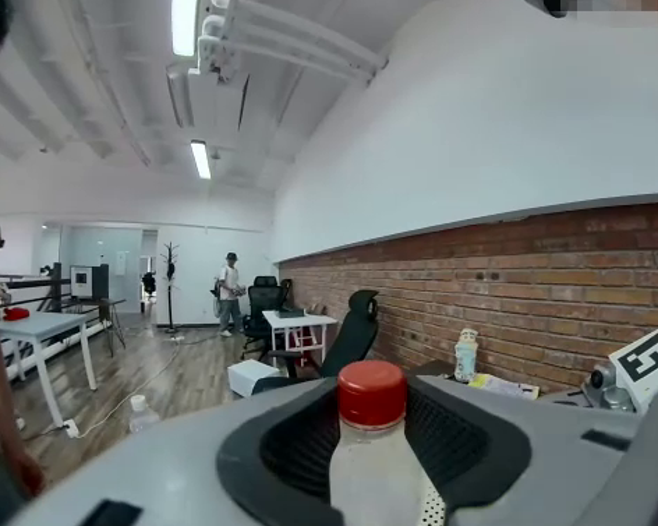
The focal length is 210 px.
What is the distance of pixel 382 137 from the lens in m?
1.26

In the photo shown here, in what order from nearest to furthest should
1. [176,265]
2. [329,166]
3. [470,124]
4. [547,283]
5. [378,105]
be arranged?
[547,283] → [470,124] → [378,105] → [329,166] → [176,265]

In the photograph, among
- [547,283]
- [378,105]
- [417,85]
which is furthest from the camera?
[378,105]

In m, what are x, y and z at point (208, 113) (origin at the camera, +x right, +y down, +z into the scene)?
(-1.310, -1.553, 1.881)

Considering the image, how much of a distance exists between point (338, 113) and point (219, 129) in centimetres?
137.1

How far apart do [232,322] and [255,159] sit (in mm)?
3251

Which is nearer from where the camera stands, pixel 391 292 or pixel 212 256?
pixel 391 292

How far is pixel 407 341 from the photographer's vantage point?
114.7 cm

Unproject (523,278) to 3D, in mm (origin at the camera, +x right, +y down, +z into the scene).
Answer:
(730, 50, 594)

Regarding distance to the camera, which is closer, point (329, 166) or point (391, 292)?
point (391, 292)

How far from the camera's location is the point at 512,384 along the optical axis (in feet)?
1.80

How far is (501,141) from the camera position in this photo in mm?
571

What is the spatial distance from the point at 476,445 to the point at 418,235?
3.918ft

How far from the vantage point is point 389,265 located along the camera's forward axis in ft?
4.40

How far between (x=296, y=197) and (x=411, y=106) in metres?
2.31

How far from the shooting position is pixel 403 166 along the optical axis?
107.2 centimetres

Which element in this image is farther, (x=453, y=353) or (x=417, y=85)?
(x=417, y=85)

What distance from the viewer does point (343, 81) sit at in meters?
1.82

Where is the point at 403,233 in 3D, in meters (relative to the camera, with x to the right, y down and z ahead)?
(0.400, -0.163, 1.089)

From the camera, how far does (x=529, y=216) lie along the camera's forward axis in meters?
0.58

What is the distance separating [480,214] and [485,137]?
1.063ft

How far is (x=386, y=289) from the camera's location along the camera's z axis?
1354 mm

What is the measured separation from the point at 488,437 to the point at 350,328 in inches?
52.56
